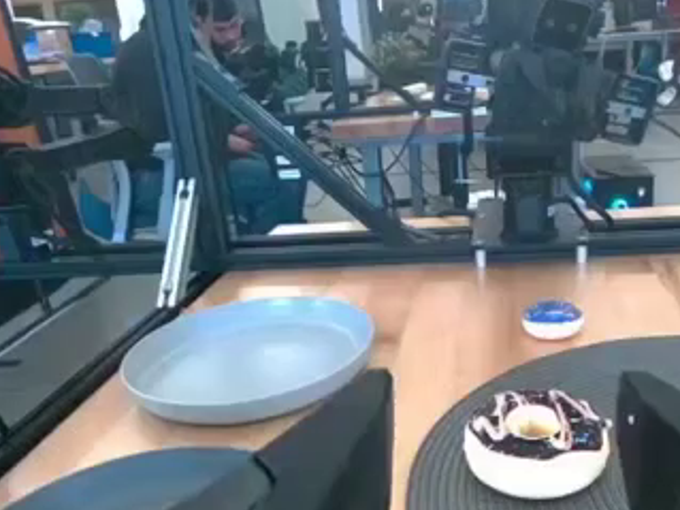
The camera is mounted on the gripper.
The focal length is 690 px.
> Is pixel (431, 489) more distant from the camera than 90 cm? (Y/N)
N
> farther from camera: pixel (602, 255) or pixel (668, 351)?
pixel (602, 255)
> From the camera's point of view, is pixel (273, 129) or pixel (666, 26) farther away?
pixel (666, 26)
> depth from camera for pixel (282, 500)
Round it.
7 cm
